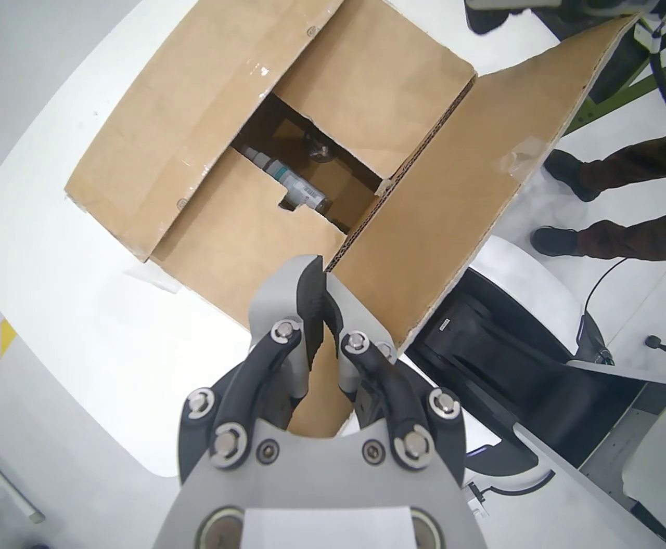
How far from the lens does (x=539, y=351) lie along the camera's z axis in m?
0.595

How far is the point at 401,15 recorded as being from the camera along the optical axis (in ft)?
0.664

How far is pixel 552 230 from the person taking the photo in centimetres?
93.9

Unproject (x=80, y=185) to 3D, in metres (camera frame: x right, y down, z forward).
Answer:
(-0.215, -0.081, 0.205)

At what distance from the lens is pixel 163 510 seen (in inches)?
39.51

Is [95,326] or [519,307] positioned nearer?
[95,326]

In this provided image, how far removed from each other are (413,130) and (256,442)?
0.253 metres

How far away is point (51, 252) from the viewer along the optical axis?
0.371 metres

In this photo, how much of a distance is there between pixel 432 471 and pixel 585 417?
68.9cm

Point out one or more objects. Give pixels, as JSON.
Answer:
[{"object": "bottle", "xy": [292, 182]}]

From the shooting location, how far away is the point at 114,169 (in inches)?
8.06

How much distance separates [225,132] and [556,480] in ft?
6.064

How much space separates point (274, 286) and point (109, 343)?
437 millimetres

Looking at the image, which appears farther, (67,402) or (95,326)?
(67,402)

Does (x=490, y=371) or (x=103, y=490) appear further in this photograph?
(x=103, y=490)

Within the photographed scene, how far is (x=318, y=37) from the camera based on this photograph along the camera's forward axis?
0.216m

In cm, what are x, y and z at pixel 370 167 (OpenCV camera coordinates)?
(4.4, -10.3, 23.2)

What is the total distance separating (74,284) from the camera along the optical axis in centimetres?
37.4
